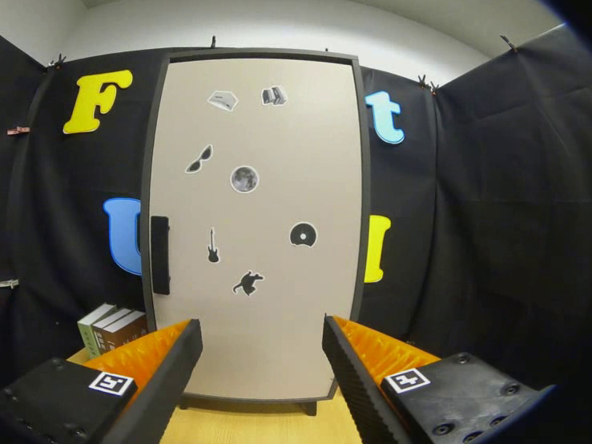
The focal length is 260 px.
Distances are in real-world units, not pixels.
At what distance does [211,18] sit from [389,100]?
39.98 inches

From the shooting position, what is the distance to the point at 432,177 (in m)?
1.080

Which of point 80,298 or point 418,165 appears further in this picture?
point 418,165

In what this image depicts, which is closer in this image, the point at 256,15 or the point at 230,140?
the point at 230,140

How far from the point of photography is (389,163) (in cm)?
104.3

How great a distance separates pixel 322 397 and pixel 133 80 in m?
1.180

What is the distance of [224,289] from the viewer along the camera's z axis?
0.375 metres

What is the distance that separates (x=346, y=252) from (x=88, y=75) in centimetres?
110.1

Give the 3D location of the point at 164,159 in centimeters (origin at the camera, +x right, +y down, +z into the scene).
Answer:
(-19.6, -10.7, 34.2)

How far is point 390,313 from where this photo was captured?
112.3cm

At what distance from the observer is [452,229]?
953mm

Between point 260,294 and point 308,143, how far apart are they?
10.70 inches

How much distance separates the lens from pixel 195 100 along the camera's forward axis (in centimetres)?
33.9

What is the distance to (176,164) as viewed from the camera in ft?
1.135

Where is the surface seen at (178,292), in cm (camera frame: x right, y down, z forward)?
(-18.2, 13.1, 36.5)

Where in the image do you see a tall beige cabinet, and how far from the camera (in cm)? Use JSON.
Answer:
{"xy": [256, 231], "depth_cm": 37.3}

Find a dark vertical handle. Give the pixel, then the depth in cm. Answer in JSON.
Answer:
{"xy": [159, 254], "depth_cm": 34.9}

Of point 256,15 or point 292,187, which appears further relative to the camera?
point 256,15

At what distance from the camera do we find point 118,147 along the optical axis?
2.157ft
